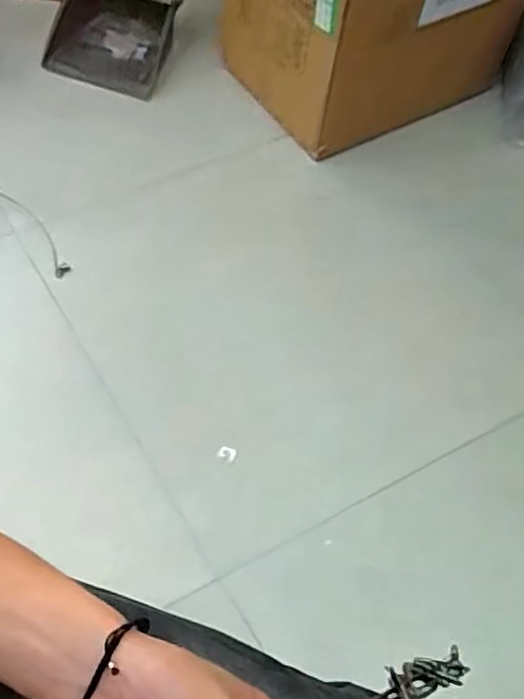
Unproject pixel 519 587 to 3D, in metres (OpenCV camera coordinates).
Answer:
(0.392, 0.367, 0.997)

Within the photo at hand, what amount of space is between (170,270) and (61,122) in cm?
38.8

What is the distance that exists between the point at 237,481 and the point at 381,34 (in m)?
0.873

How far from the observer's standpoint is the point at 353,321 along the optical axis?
1.468 metres

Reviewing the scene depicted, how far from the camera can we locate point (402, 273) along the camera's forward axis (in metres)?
1.475

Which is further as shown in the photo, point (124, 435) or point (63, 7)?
point (63, 7)

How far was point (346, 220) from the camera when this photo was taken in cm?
149.4

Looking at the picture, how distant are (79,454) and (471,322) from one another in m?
0.832

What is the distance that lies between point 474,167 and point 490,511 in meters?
0.802

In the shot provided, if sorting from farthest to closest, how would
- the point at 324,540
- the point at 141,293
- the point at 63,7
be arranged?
the point at 63,7
the point at 141,293
the point at 324,540

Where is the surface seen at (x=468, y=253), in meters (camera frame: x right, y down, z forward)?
(0.418, -0.175, 1.483)

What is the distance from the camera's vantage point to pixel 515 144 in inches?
63.26

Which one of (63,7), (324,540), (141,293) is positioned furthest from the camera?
(63,7)

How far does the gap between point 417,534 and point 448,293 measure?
1.959 feet

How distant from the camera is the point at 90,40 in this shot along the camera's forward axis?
1623 millimetres

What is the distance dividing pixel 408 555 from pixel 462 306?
61.3cm

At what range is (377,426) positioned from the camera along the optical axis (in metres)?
1.393

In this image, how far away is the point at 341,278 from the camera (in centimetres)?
149.9

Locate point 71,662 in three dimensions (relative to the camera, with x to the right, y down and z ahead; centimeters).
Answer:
(-9.0, 14.8, 29.2)

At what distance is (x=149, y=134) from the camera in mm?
1532

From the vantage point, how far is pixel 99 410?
1.078m

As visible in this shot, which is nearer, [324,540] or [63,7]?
[324,540]
